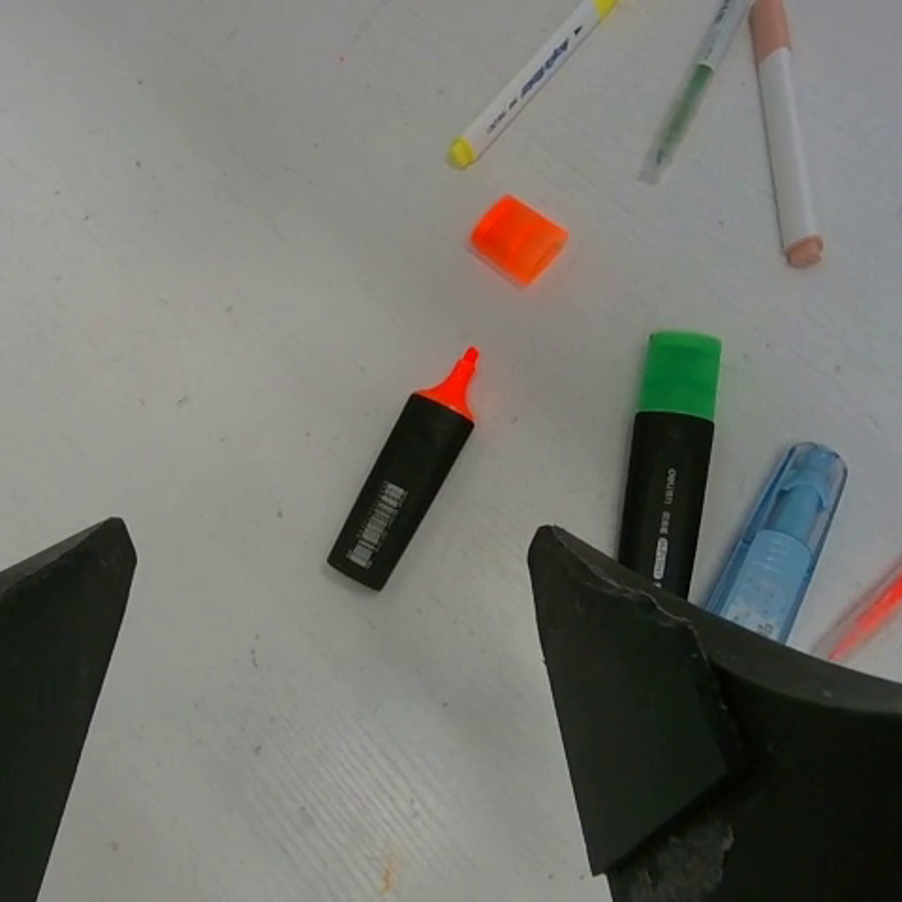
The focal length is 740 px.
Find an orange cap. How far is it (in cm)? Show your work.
Location: (515, 235)
Edge pixels: (485, 217), (551, 263)
Size in the image = √((551 − 485)² + (263 − 217)²) = 80 px
True size ≈ 3.3 cm
Distance from the camera = focal length × true size / size in the image = 740 × 3.3 / 80 = 30.5 cm
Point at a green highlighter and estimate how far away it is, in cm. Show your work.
Location: (679, 399)
Edge pixels: (629, 457), (707, 468)
Size in the image = √((707 − 629)² + (468 − 457)²) = 79 px
True size ≈ 2.7 cm
Distance from the camera = focal length × true size / size in the image = 740 × 2.7 / 79 = 25.3 cm
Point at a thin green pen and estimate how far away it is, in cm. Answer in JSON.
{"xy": [711, 47], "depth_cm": 30.4}
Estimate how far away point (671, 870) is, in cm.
8.6
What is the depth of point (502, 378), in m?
0.292
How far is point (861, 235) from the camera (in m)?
0.280
